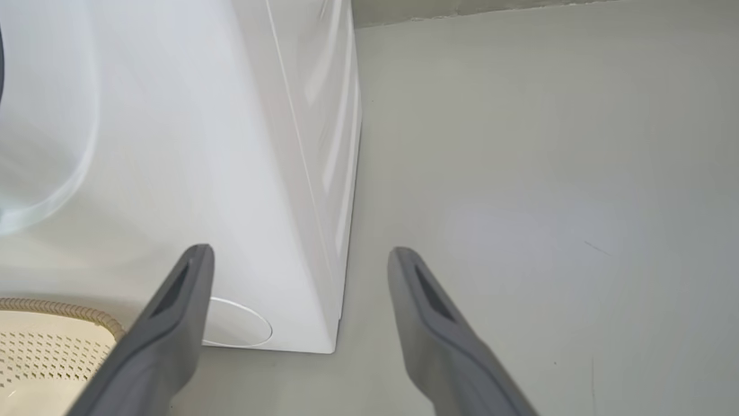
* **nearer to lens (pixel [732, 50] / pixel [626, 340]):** pixel [626, 340]
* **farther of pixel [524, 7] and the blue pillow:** not in this picture
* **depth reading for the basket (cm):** 37.7
